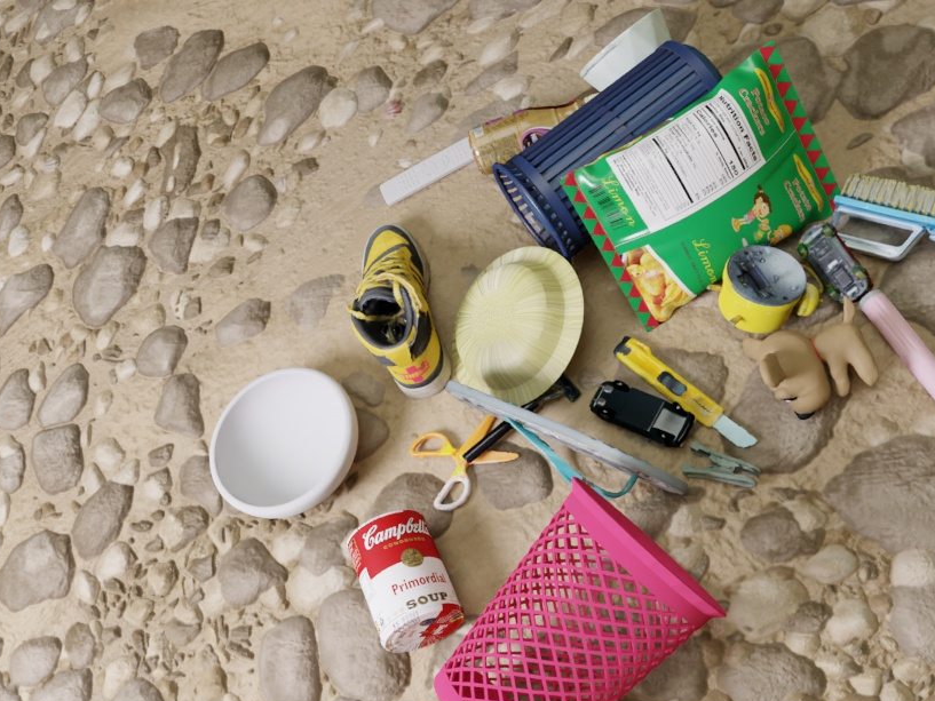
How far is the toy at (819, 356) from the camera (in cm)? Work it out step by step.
Edges: (763, 383), (865, 341)
True size across the view ≈ 10.7 cm
Size in the image = √((865 − 763)² + (383 − 341)²) = 110 px
Focal length ≈ 1050 px
Distance = focal length × true size ÷ size in the image = 1050 × 10.7 ÷ 110 = 102.1 cm
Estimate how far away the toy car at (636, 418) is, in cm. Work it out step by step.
Edges: (595, 393), (689, 433)
True size across the view ≈ 10.6 cm
Size in the image = √((689 − 595)² + (433 − 393)²) = 102 px
Distance = focal length × true size ÷ size in the image = 1050 × 10.6 ÷ 102 = 109.1 cm
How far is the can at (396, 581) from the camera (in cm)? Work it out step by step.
Edges: (378, 515), (429, 645)
True size across the view ≈ 14.1 cm
Size in the image = √((429 − 378)² + (645 − 515)²) = 140 px
Distance = focal length × true size ÷ size in the image = 1050 × 14.1 ÷ 140 = 105.8 cm
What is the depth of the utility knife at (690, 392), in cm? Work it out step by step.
Edges: (620, 342), (749, 447)
True size across the view ≈ 17.4 cm
Size in the image = √((749 − 620)² + (447 − 342)²) = 166 px
Distance = focal length × true size ÷ size in the image = 1050 × 17.4 ÷ 166 = 110.1 cm
